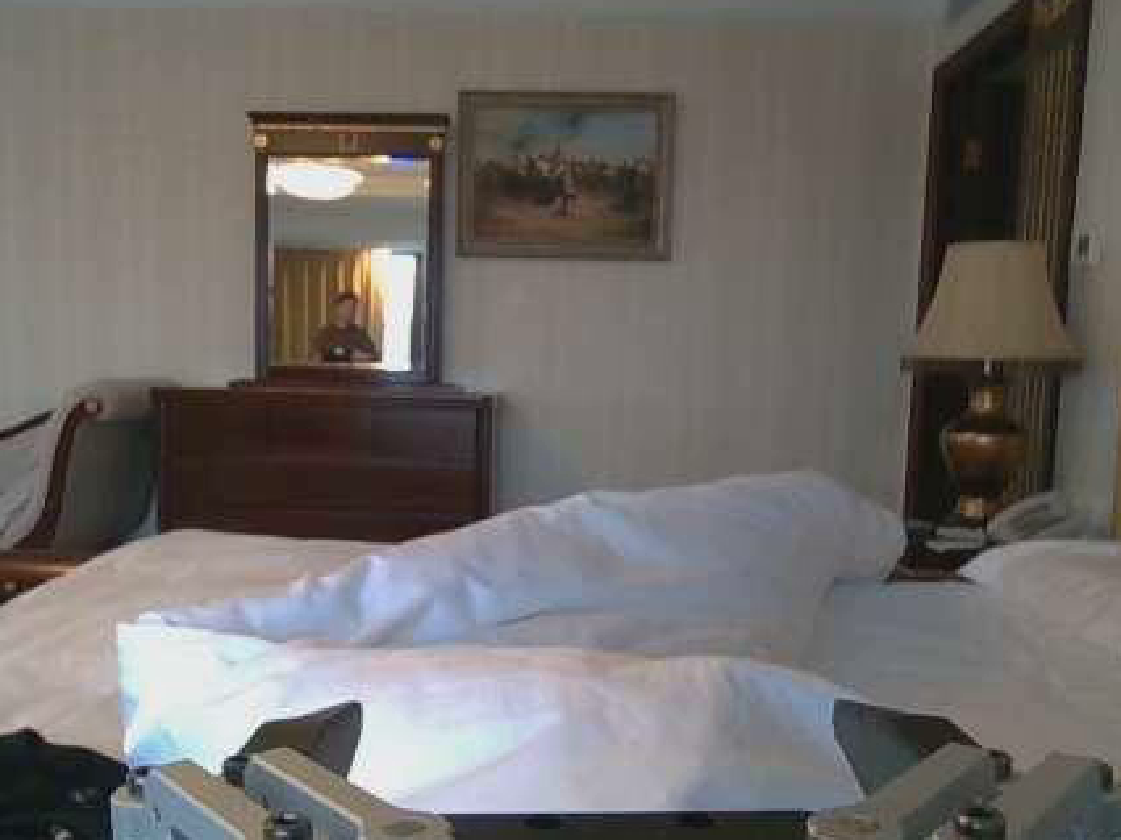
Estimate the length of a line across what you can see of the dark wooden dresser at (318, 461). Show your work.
Real size: about 107.8 cm
Opposite edges: (162, 457), (494, 466)
Size in pixels = sqrt((494 - 162)^2 + (466 - 457)^2) = 332 px
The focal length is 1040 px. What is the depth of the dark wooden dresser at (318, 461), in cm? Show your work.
Distance from the camera = focal length * real size / size in pixels = 1040 * 107.8 / 332 = 337.7 cm
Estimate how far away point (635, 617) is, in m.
0.95
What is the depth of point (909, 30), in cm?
356.3
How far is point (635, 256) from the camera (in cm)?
367.1
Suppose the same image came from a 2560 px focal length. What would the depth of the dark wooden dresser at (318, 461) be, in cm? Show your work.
Distance from the camera = focal length * real size / size in pixels = 2560 * 107.8 / 332 = 831.2 cm
